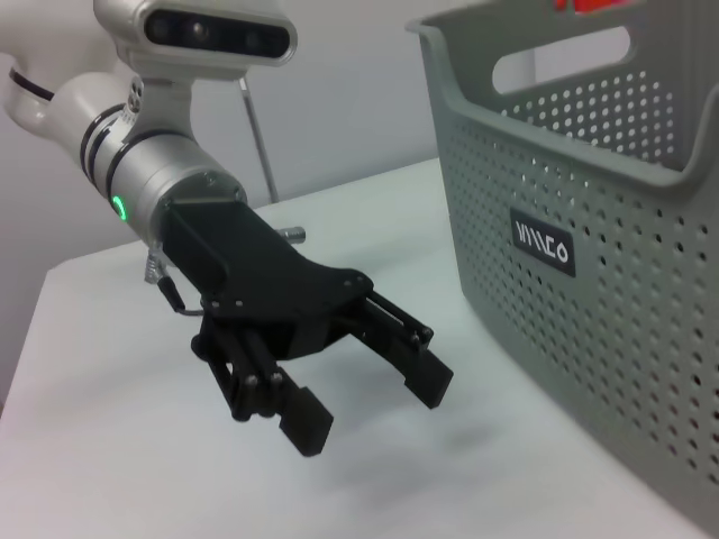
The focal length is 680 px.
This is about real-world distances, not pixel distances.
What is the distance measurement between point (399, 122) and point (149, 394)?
45.4cm

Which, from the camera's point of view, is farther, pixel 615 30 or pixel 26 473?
pixel 615 30

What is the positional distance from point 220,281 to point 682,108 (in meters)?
0.39

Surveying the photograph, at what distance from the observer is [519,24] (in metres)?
0.46

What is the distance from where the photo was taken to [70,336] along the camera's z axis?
57.0cm

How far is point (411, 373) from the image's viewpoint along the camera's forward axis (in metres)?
0.32

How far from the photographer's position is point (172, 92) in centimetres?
35.1

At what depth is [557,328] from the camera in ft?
1.11

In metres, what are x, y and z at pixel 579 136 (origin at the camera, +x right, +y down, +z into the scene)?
(0.157, -0.101, 0.504)

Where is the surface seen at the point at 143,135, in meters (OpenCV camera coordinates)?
(-0.116, -0.072, 0.357)

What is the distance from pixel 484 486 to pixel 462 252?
16.7 cm

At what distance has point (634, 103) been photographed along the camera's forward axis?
0.50 meters

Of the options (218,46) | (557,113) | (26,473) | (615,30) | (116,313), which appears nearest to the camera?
(218,46)

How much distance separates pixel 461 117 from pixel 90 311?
398 millimetres

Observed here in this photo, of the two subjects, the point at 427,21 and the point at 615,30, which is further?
the point at 615,30

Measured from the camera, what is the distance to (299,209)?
0.73m

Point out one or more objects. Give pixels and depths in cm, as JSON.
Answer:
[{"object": "storage bin", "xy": [595, 257], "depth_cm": 28.7}]

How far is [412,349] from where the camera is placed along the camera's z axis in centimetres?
31.4
